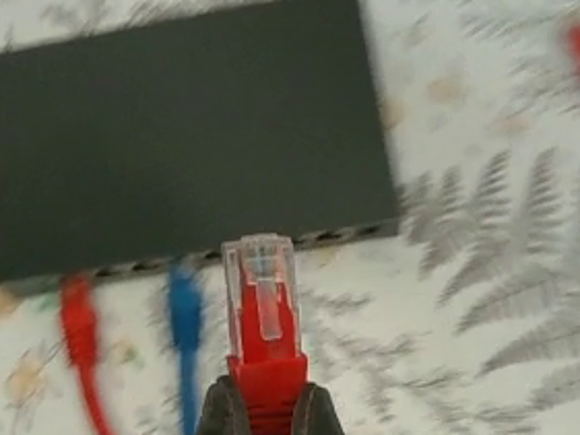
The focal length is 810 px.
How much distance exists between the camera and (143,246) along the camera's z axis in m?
0.306

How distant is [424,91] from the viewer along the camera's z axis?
0.341 meters

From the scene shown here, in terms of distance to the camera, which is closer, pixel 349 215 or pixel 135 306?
pixel 349 215

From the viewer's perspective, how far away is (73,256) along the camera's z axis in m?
0.307

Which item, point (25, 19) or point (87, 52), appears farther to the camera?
point (25, 19)

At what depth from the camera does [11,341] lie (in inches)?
12.81

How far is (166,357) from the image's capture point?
1.037 ft

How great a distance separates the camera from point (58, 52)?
0.336 metres

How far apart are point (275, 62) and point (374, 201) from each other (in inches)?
2.71

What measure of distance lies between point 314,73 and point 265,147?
0.035 metres

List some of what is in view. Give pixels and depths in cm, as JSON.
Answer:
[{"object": "red plug", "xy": [263, 304], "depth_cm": 14.0}, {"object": "flat dark grey switch", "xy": [182, 139], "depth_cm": 31.8}, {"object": "blue plug", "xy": [180, 308], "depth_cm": 30.5}]

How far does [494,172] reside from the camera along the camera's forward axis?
1.071ft

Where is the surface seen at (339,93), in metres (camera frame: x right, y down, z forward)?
(0.019, -0.047, 0.316)

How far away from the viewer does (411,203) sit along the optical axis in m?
0.326

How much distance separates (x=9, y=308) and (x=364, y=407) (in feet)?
0.492

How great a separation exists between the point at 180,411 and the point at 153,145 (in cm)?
10.3

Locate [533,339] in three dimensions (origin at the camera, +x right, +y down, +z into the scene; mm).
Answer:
(92, 46, 304)

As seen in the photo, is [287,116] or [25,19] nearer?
[287,116]
